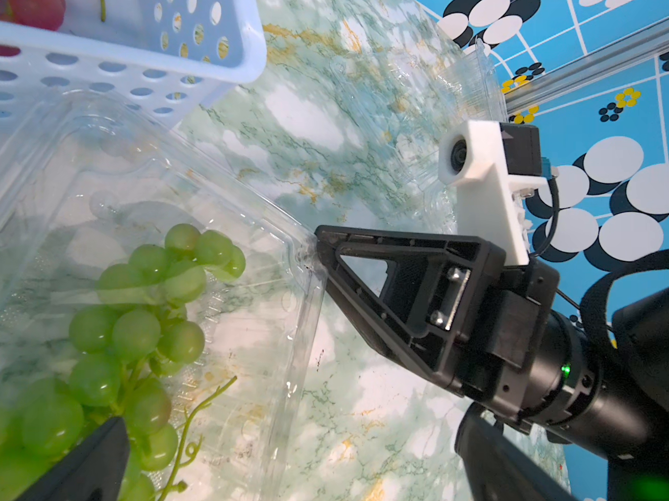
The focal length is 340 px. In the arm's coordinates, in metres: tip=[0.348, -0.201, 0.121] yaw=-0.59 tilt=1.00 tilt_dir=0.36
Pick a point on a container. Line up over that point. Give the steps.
Container: pixel (93, 180)
Going straight down, the gripper lands at: (170, 403)
Offset right in the picture ~ -0.038 m
Offset up in the picture ~ 0.098 m
Picture right, in the arm's axes = (cos(yaw), sin(yaw)) = (cos(-0.59), sin(-0.59)) = (0.831, -0.556)
Picture up, in the arm's axes = (-sin(yaw), cos(yaw)) = (0.556, 0.831)
Move = offset right * picture right + offset up * picture up = -0.038 * (0.831, -0.556) + 0.098 * (0.556, 0.831) = (0.023, 0.103) m
Target = tip + move = (0.348, -0.201) + (0.023, 0.103) = (0.371, -0.098) m
Length of the move = sqrt(0.023**2 + 0.103**2) = 0.106 m
Lined up before moving (within 0.02 m)? 0.106 >= 0.02, so no
